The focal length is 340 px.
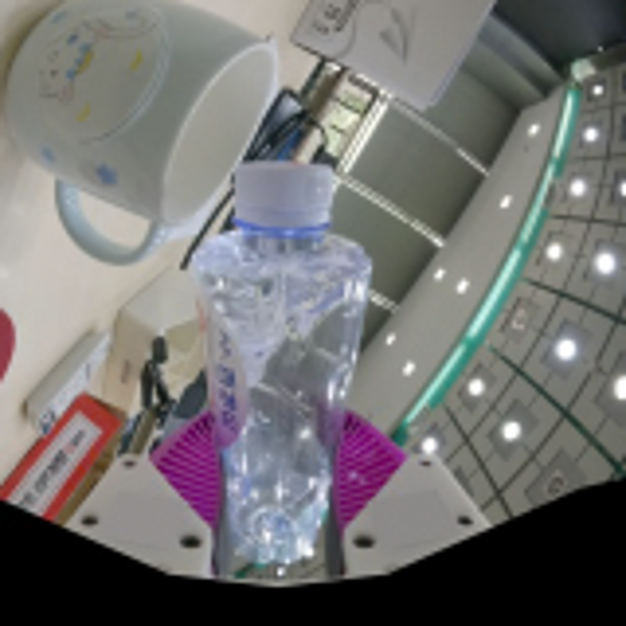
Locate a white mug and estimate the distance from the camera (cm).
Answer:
(134, 107), 7.1 cm

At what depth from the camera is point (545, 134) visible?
307.8 cm

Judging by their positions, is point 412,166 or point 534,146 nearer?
point 534,146

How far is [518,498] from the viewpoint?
5.389 ft

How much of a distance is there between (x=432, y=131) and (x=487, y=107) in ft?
3.643

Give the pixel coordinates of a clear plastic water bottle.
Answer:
(287, 369)

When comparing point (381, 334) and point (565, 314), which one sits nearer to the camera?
point (565, 314)

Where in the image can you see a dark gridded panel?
[577,252]

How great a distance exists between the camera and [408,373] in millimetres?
4154

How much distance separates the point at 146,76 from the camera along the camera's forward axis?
2.67 inches

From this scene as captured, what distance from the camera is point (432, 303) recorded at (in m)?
4.500

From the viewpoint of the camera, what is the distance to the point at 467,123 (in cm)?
426.1

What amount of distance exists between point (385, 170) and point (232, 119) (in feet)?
16.820

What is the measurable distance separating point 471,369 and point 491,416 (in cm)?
69.9

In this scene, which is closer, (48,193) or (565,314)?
(48,193)

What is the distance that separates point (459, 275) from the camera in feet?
13.537

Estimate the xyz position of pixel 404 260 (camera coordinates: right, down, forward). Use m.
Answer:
(1.490, -0.820, 5.326)

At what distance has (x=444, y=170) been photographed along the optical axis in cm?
463.0

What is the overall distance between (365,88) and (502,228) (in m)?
2.731

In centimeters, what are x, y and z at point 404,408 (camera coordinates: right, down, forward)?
(107.3, 112.1, 376.6)
